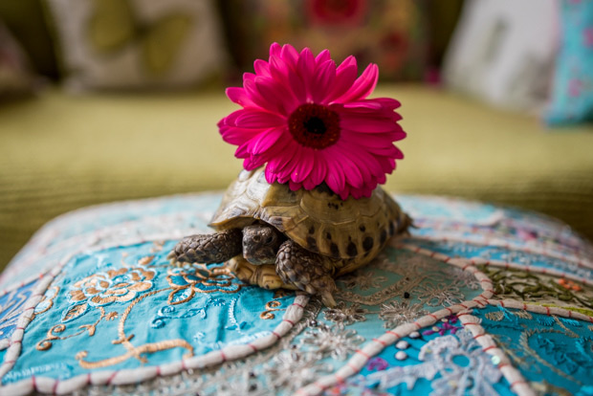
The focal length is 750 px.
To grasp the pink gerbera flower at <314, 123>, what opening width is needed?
roughly 9.9 cm

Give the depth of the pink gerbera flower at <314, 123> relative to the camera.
roughly 40.0 cm

